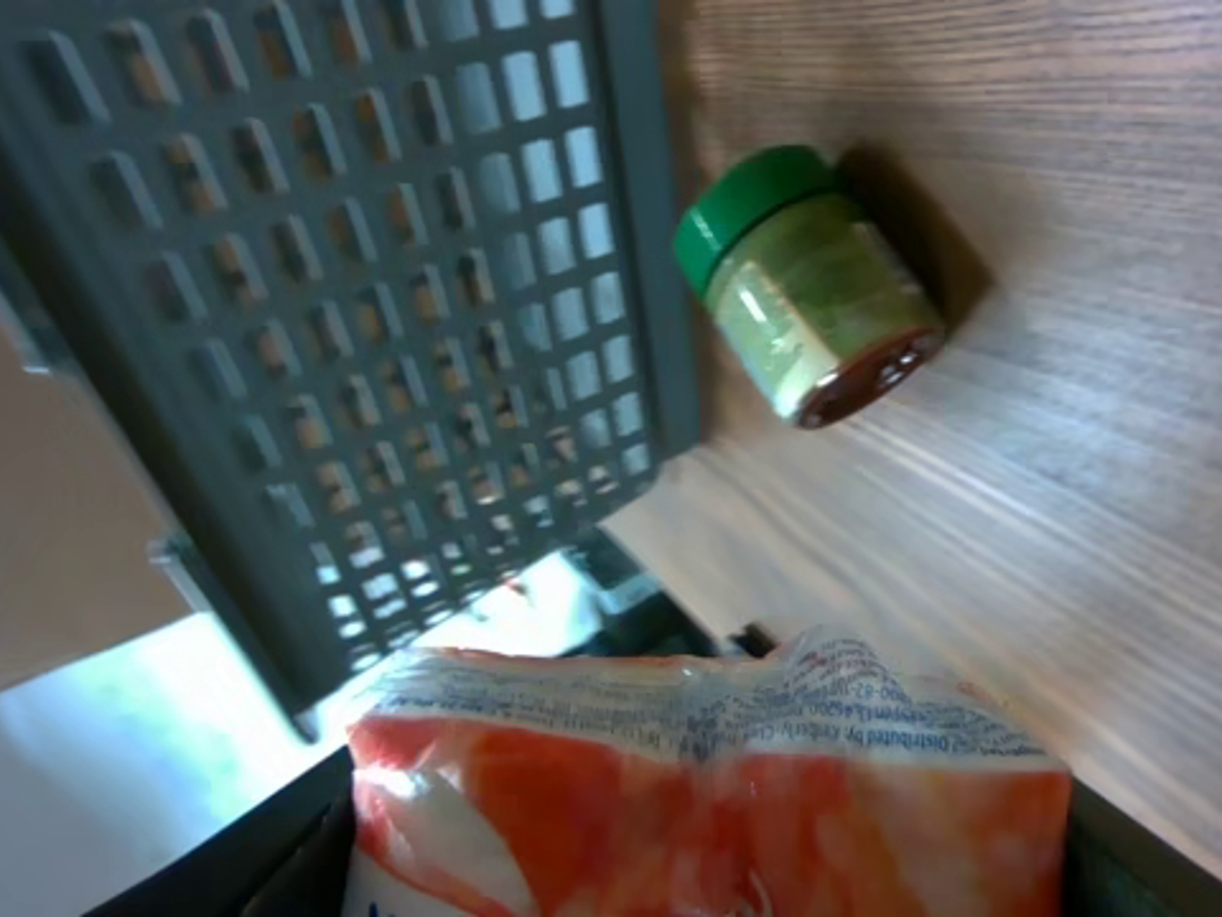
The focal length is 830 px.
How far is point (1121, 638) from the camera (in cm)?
28.2
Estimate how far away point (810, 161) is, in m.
0.287
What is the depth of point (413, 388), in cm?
37.6
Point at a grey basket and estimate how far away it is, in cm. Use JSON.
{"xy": [311, 205], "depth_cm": 31.6}
